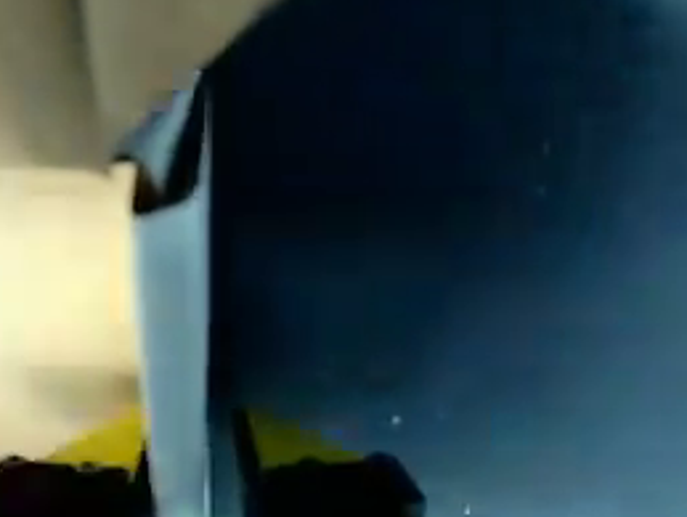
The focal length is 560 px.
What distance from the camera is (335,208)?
88 mm

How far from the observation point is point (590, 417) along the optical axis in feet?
0.468

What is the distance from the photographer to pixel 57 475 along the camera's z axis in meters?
0.070

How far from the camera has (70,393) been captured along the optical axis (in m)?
0.102

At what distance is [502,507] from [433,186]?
0.131 meters

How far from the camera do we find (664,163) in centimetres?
9.4

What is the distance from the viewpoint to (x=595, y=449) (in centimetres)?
15.6

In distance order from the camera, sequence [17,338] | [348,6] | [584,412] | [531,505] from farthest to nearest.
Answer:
[531,505] → [584,412] → [17,338] → [348,6]

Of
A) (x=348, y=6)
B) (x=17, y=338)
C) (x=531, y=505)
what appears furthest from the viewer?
(x=531, y=505)

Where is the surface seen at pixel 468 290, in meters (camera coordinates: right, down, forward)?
(0.024, 0.006, 0.104)

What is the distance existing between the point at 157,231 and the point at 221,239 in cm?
3.6

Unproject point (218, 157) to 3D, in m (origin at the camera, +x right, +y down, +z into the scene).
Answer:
(-0.018, -0.015, 0.080)

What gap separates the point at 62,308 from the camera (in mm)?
88

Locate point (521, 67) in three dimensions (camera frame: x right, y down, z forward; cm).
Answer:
(2.8, -2.8, 7.9)

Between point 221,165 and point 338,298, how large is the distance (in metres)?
0.033

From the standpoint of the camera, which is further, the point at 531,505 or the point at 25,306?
the point at 531,505

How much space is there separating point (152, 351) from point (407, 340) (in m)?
0.061

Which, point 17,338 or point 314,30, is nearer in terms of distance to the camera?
point 314,30

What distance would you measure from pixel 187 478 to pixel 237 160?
47mm

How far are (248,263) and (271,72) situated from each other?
33 mm

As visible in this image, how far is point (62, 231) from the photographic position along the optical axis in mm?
78

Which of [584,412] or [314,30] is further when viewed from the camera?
[584,412]

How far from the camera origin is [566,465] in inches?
6.26
